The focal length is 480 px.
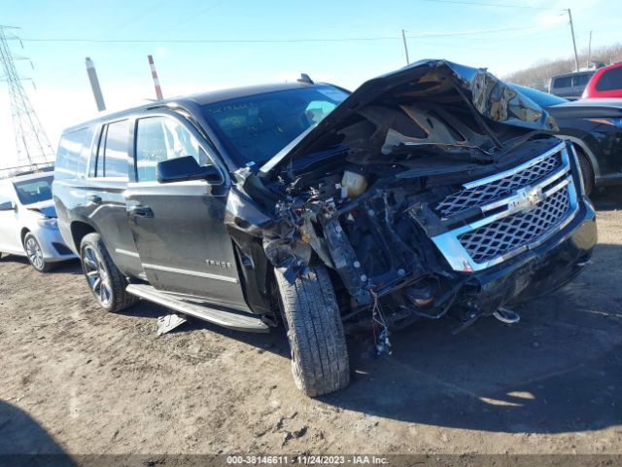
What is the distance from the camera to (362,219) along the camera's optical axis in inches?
111

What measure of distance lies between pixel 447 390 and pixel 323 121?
170 cm

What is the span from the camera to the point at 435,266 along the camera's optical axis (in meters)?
2.66

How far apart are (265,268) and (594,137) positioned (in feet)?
14.9

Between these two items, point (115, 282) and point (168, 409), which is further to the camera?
point (115, 282)

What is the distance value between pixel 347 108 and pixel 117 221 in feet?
8.32

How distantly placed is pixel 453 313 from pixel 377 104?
131cm

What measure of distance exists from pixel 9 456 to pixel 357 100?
2987 mm

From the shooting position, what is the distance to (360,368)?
3.19m

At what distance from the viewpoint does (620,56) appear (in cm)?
6078

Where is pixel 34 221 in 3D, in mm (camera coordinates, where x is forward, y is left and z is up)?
(7414, 4246, 187)

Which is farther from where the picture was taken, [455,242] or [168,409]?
[168,409]

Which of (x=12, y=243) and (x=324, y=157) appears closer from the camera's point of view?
(x=324, y=157)

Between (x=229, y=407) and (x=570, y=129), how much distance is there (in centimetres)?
502

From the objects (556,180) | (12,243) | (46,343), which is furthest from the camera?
(12,243)

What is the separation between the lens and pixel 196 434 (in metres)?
2.85

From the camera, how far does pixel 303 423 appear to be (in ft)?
8.98

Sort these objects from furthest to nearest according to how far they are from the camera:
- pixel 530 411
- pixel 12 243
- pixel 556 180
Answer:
pixel 12 243
pixel 556 180
pixel 530 411

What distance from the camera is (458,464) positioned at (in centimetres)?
224

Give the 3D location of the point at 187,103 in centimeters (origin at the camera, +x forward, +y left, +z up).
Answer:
(362, 93, 97)

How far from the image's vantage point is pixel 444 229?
2596 millimetres

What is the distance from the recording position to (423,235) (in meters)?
2.71

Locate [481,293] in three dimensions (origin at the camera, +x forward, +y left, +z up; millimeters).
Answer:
(2535, -896, -314)
